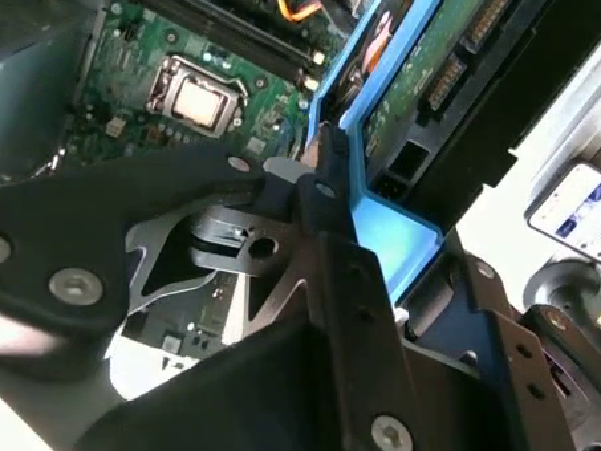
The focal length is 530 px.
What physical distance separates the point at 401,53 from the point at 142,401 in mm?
117

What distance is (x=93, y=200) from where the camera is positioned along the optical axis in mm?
84

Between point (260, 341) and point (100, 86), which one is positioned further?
point (100, 86)

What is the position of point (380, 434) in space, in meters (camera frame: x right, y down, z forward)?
(0.010, 0.026, 0.064)

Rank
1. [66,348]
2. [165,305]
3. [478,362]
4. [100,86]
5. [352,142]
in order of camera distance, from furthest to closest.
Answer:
1. [100,86]
2. [165,305]
3. [352,142]
4. [478,362]
5. [66,348]

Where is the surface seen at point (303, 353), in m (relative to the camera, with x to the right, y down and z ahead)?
(0.000, 0.019, 0.078)

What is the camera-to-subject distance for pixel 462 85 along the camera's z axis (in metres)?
0.112

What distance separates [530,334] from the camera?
0.098m

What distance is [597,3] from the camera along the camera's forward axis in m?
0.096

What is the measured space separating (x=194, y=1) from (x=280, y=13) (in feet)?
0.207

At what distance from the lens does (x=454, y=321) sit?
11.0cm

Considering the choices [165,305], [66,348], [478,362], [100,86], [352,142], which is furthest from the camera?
[100,86]

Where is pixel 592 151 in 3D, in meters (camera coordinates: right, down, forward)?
(0.261, -0.066, 0.448)

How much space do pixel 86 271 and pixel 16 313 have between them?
1.1cm

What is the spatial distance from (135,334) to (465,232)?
310 mm

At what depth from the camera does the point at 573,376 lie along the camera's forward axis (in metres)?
0.100

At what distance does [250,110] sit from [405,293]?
32.8 centimetres

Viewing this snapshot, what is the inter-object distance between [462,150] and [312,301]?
0.056 metres

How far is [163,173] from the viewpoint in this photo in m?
0.098

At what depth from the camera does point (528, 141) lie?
448 millimetres

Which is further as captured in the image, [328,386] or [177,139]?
[177,139]

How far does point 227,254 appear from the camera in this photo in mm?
115

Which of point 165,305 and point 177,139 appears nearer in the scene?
point 165,305
